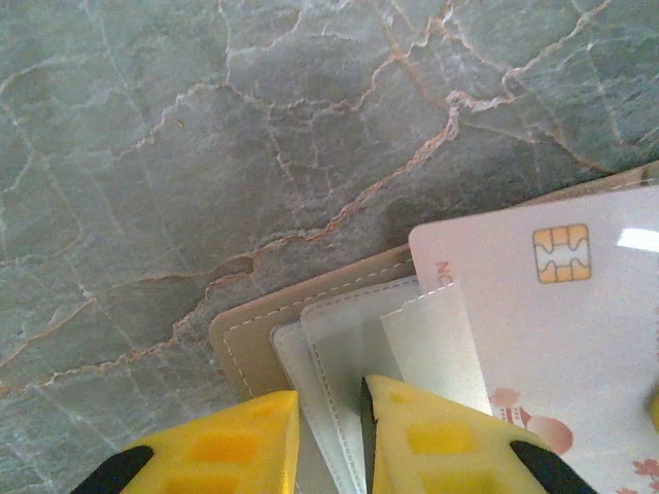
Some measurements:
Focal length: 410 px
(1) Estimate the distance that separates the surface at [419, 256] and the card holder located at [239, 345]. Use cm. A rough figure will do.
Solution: 5 cm
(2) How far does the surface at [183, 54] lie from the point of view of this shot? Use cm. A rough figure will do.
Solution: 8 cm
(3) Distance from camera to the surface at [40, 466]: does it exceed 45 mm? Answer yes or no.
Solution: yes
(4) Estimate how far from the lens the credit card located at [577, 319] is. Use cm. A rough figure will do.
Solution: 8 cm
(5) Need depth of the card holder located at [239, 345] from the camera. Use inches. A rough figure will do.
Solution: 4 in
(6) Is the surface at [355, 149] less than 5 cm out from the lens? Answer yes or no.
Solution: no
